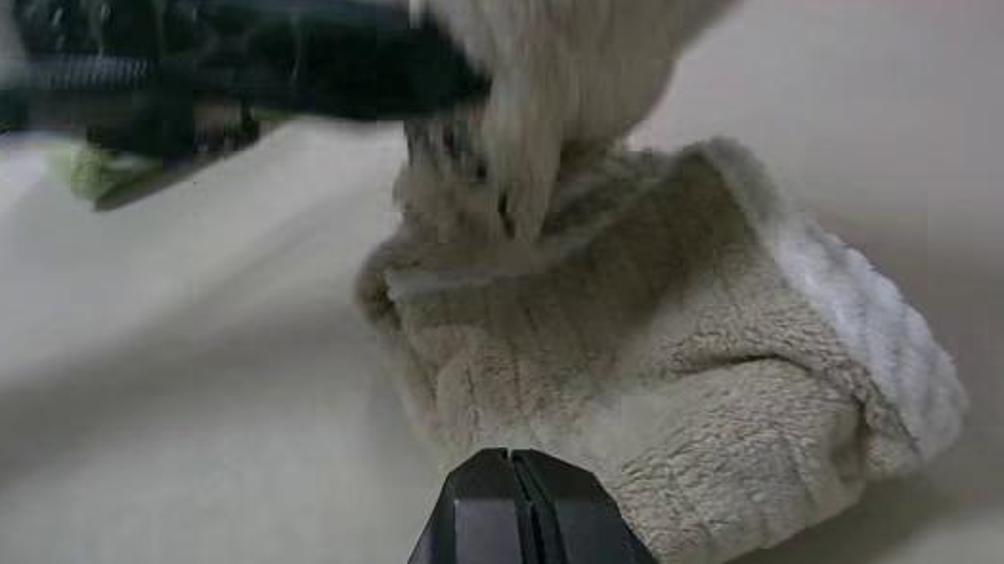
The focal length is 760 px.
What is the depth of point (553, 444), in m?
0.180
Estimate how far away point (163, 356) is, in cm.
30.1
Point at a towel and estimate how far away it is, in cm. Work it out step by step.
Pixel: (635, 314)
Endpoints: (379, 337), (775, 183)
Span in pixels = sqrt((775 - 379)^2 + (337 - 183)^2) = 425 px
Actual span: about 11.6 cm
Depth = focal length * actual span / span in pixels = 760 * 11.6 / 425 = 20.7 cm
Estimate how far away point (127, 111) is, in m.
0.174
